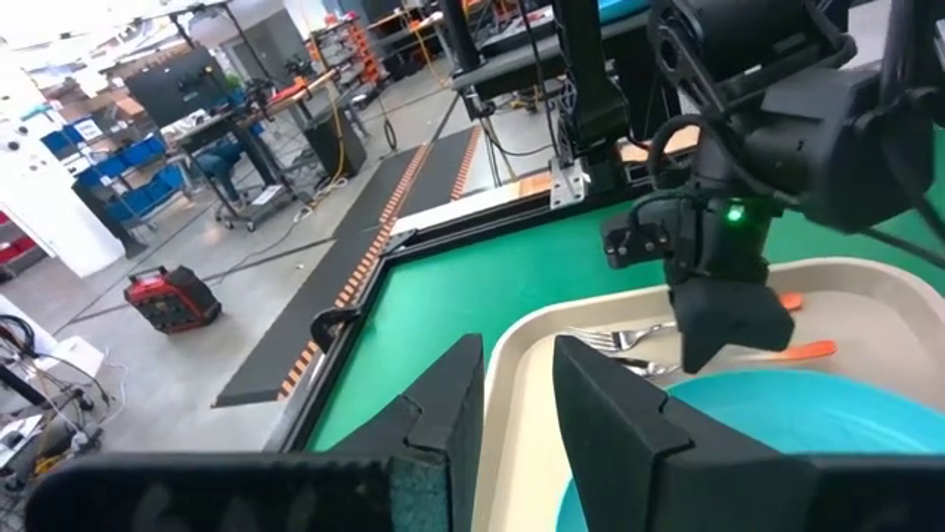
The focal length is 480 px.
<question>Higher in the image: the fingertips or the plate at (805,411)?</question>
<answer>In the image, the fingertips appear higher than the plate at (805,411).</answer>
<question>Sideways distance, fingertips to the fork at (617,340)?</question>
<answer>Close to 13.7 cm right.</answer>
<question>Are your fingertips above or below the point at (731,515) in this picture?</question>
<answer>In the picture, the fingertips are above the point at (731,515).</answer>
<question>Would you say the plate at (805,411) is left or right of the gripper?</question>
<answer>I'd say right.</answer>
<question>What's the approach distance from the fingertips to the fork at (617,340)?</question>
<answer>Approximately 35.3 cm.</answer>
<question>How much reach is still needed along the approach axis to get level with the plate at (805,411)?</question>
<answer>19.4 cm in the pointing direction.</answer>
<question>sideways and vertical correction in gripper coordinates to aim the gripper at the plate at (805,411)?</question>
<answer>It's 22.9 cm right and 15.9 cm down.</answer>
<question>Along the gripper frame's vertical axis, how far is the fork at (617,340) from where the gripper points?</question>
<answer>It's 18.5 cm down in the gripper's frame.</answer>
